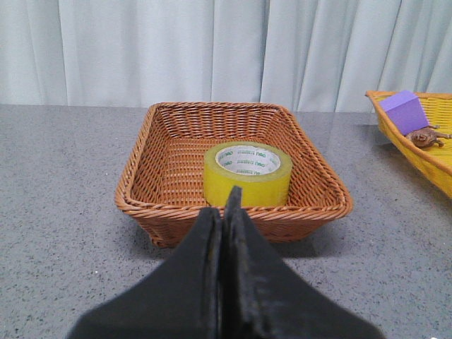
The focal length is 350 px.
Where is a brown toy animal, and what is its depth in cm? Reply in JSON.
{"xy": [424, 137], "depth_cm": 59.8}
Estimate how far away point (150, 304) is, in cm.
6.2
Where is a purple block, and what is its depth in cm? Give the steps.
Position in the image: (402, 106)
Edges: (395, 94), (413, 130)
Span in pixels = √((413 - 395)² + (130 - 94)²) = 40 px
True span ≈ 7.5 cm
Distance from the camera = focal length × true span / span in pixels = 350 × 7.5 / 40 = 65.6 cm
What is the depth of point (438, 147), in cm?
63.3
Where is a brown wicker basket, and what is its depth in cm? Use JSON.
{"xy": [159, 191], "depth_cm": 45.2}
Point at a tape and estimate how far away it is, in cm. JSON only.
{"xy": [258, 167], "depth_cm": 47.0}
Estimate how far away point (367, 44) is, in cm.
77.6
